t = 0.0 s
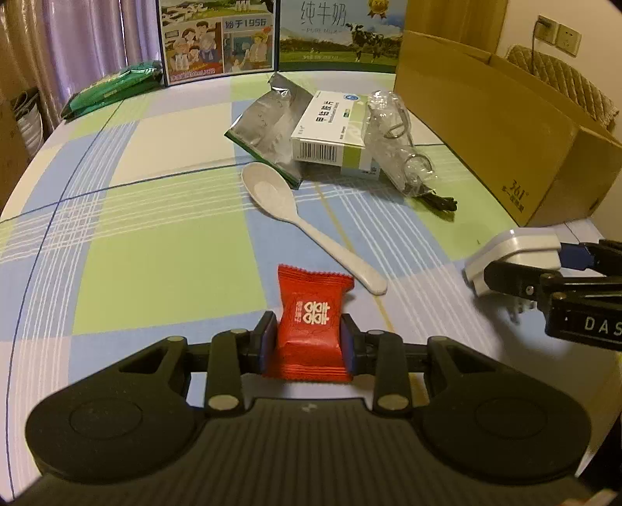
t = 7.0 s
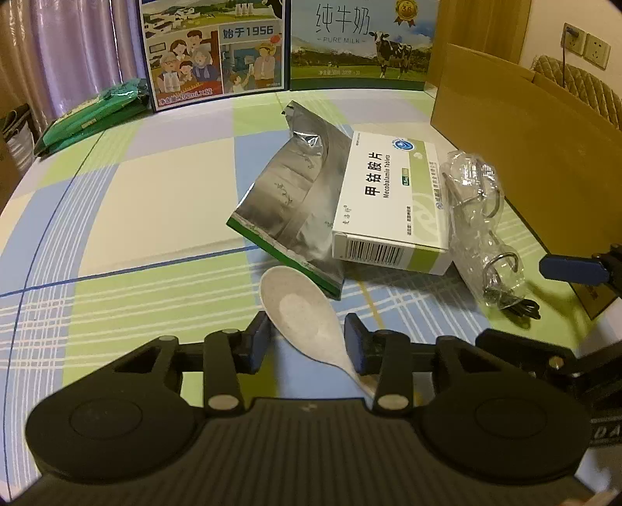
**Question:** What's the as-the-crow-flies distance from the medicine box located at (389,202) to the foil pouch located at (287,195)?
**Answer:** 6.2 centimeters.

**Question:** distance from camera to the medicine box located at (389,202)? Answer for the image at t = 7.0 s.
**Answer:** 17.0 centimeters.

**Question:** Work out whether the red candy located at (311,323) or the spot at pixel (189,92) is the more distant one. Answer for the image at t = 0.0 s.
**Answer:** The spot at pixel (189,92).

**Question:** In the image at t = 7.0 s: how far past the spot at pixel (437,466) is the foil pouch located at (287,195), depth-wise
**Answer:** 13.4 centimeters.

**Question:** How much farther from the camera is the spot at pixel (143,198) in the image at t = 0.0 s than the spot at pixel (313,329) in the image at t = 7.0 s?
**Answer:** 8.3 centimeters.

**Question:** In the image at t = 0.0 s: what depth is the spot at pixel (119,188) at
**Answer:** 25.2 centimeters.

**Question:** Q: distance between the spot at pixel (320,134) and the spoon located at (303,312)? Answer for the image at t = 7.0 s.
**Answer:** 12.7 centimeters.

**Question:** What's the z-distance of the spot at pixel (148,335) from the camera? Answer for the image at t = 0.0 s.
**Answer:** 15.9 centimeters.

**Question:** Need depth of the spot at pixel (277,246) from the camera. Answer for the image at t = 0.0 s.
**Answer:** 21.4 centimeters.

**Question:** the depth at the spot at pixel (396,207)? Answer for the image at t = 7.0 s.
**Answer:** 16.7 centimeters.

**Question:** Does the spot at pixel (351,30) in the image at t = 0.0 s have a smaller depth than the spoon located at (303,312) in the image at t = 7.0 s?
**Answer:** No.

